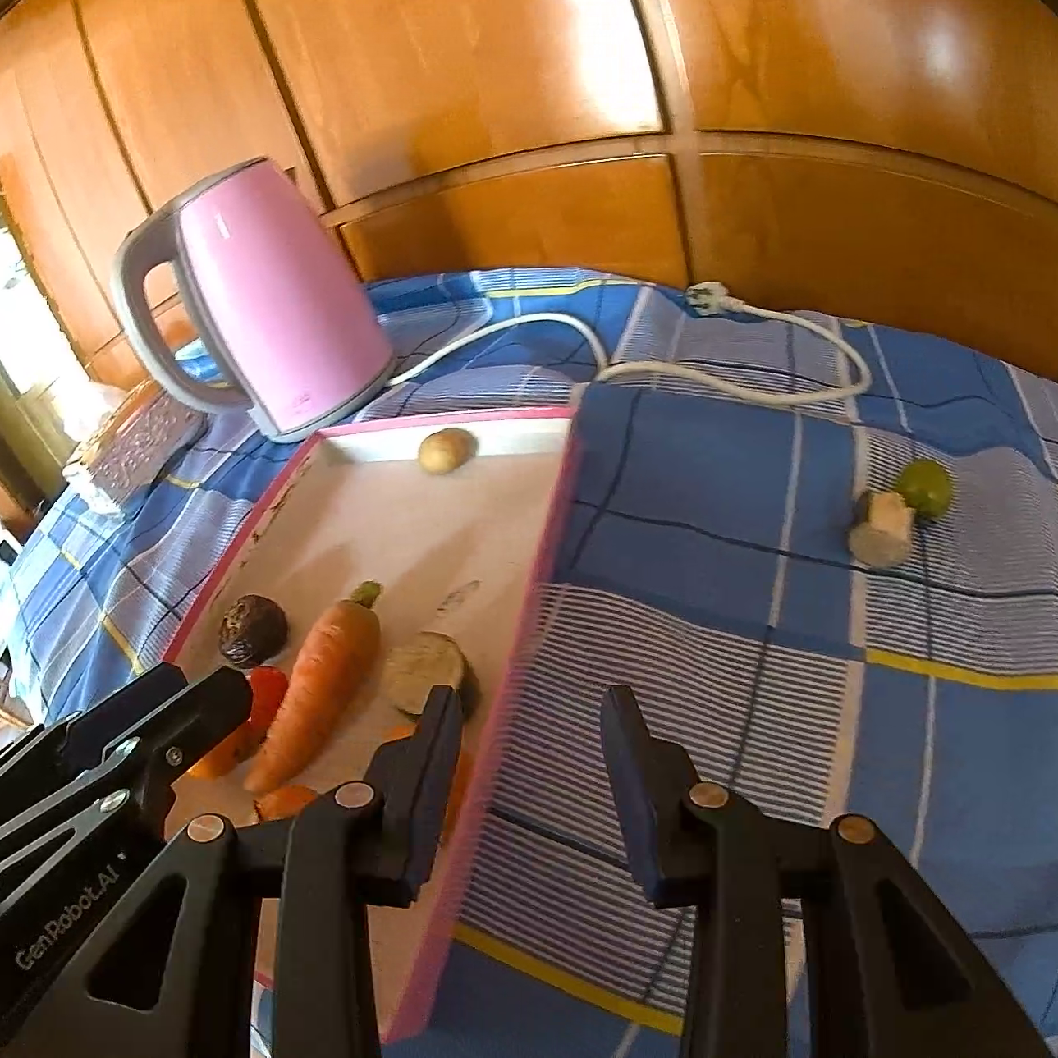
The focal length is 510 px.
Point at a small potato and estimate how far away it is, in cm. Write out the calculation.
Position in the image: (446, 450)
Edges: (419, 466), (471, 434)
Apparent size = √((471 − 419)² + (466 − 434)²) = 61 px
Actual size ≈ 3.7 cm
Depth = focal length × actual size / apparent size = 510 × 3.7 / 61 = 30.9 cm
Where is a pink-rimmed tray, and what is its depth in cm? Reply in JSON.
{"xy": [540, 565], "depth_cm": 21.2}
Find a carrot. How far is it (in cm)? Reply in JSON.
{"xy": [322, 680], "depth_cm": 19.4}
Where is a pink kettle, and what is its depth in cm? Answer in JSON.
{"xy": [268, 307], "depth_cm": 31.0}
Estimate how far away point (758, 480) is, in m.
0.243
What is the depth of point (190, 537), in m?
0.343
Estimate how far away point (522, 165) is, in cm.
35.1
